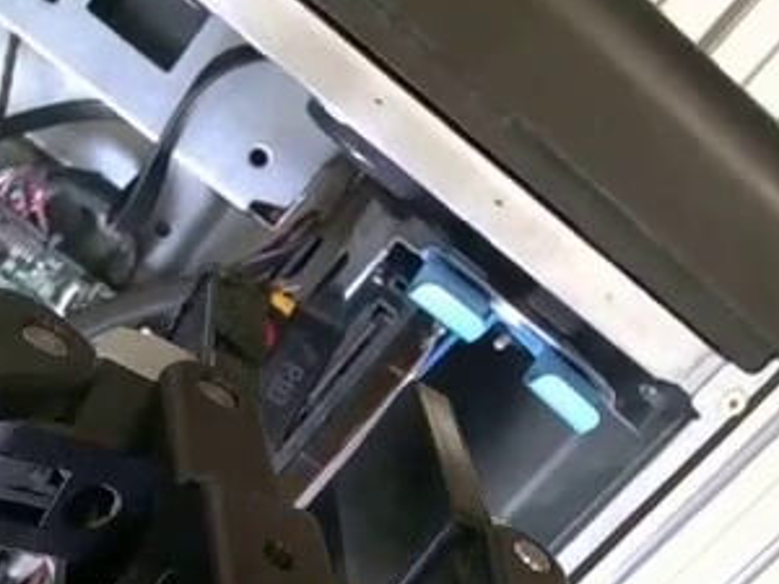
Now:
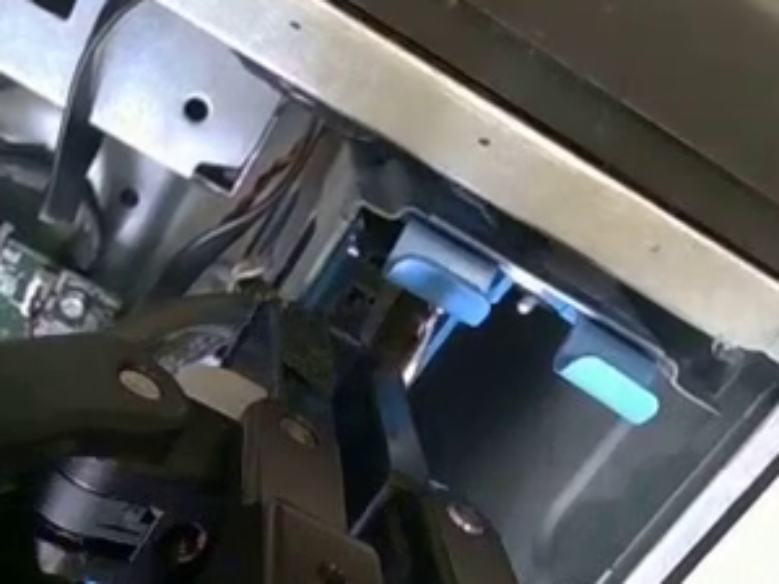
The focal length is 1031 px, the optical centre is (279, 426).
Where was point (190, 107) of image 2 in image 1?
[254, 155]
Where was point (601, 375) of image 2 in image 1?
[559, 390]
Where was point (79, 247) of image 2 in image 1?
[114, 265]
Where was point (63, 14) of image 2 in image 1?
[166, 68]
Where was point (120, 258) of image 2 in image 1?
[147, 277]
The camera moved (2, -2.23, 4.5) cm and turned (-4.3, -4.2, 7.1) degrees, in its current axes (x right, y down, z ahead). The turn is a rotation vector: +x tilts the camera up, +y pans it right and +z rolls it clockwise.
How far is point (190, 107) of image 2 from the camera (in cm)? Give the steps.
Match in image 1: (254, 155)
Lens distortion: small
Without the rotation = (254, 155) rotated by (4.3, 4.2, -7.1) degrees = (291, 71)
Parallax in x = 291 − 190 = 101 px
Pixels from centre = 291 − 279 = 12 px
Depth = (focal length × move right − pixels from centre × move ahead) / parallax = (1031 × 2 − 12 × 4.5) / 101 = (2062 − 54) / 101 = 2008 / 101 = 19.9 cm
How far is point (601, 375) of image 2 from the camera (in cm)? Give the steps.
Match in image 1: (559, 390)
Lens distortion: small
Without the rotation = (559, 390) rotated by (4.3, 4.2, -7.1) degrees = (632, 270)
Parallax in y = 270 − 375 = -105 px
Pixels from centre = 270 − 426 = -156 px
Depth = (focal length × move down − pixels from centre × move ahead) / parallax = (1031 × (-2.23) − (-156) × 4.5) / (-105) = (-2299.13 − (-702)) / (-105) = -1597.13 / (-105) = 15.2 cm
